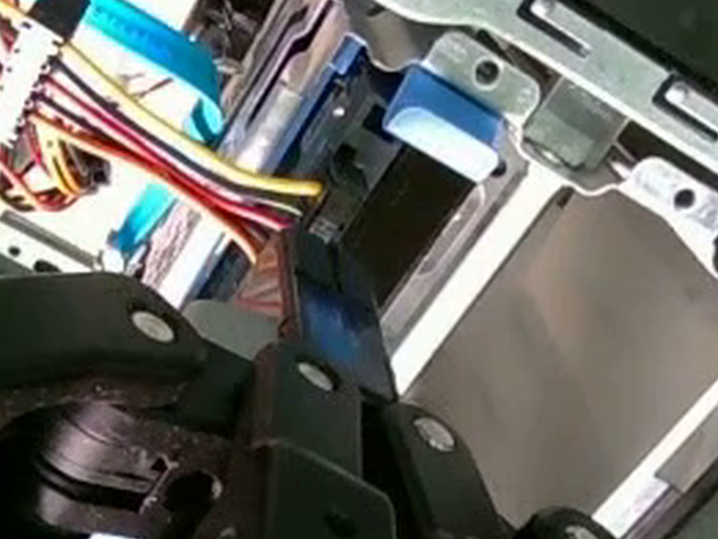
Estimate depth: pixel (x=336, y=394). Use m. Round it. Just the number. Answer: 0.12
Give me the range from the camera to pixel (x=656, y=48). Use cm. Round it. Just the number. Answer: 15
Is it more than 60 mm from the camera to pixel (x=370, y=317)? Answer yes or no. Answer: yes
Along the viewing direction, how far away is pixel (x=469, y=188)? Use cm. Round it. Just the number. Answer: 17
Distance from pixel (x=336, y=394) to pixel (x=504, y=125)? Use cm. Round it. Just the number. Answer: 6
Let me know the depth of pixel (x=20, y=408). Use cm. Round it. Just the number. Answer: 10
